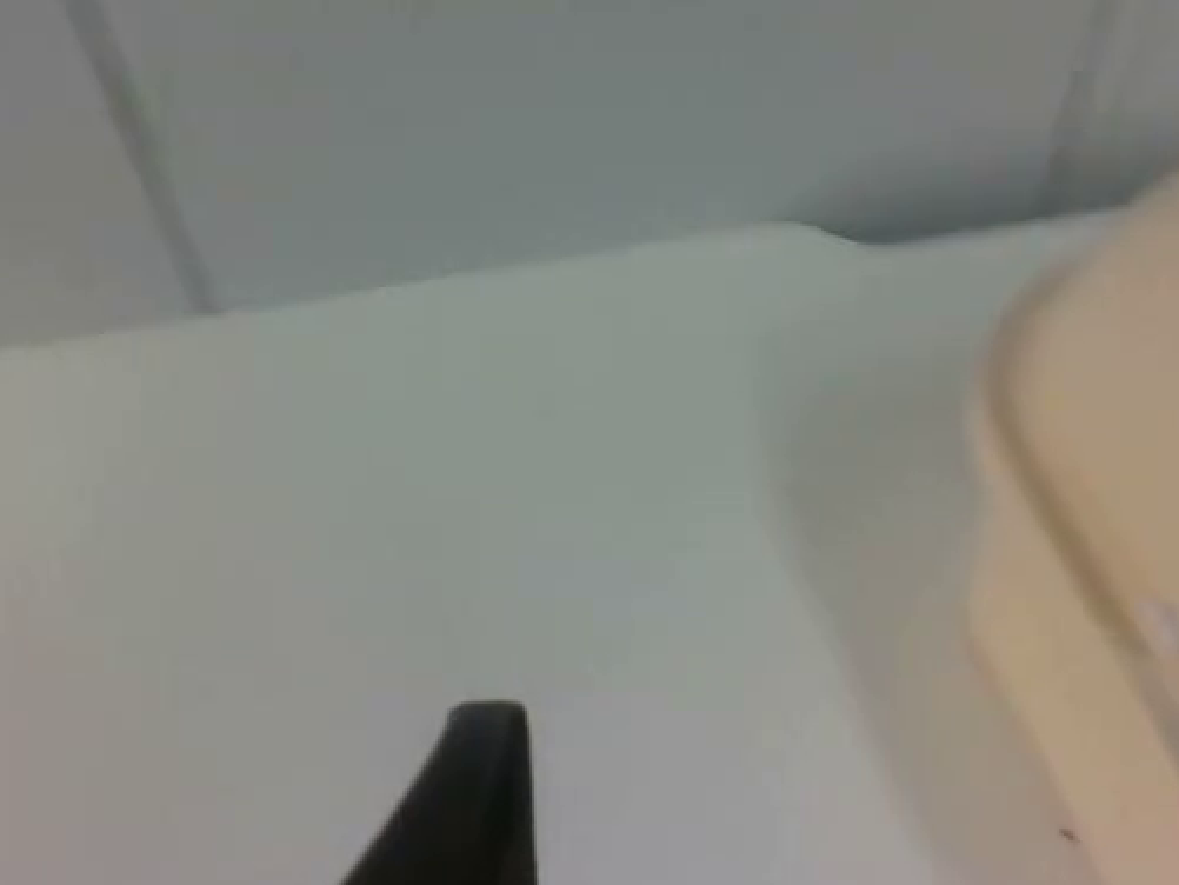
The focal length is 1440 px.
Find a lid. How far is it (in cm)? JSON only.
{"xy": [1149, 382], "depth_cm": 39.4}
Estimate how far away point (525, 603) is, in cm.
56.4
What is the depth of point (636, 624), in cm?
55.4
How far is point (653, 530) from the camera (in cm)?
58.1
